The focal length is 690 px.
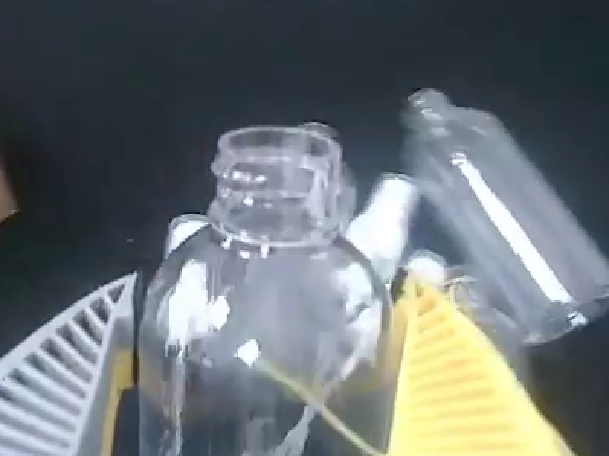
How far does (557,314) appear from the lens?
286 millimetres

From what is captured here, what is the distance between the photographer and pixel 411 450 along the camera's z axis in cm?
9.0

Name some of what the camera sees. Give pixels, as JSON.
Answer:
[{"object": "clear bottle", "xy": [264, 308]}]

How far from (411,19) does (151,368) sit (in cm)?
33.3

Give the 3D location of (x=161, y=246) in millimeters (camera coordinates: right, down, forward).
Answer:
(-64, 8, 305)

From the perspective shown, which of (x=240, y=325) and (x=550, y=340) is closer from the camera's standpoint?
(x=240, y=325)

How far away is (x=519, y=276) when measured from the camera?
0.291 metres

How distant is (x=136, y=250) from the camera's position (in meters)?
0.304

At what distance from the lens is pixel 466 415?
9.6 centimetres

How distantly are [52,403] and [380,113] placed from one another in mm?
284

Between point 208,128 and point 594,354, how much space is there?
19.7 centimetres

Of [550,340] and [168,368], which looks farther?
[550,340]

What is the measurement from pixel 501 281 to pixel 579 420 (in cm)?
5.8

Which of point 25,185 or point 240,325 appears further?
point 25,185

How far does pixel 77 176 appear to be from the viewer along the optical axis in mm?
329

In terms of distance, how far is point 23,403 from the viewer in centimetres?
9.1

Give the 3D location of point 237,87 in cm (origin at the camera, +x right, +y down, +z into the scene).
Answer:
(-3.6, -7.5, 36.6)

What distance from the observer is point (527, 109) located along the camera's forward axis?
1.172 feet
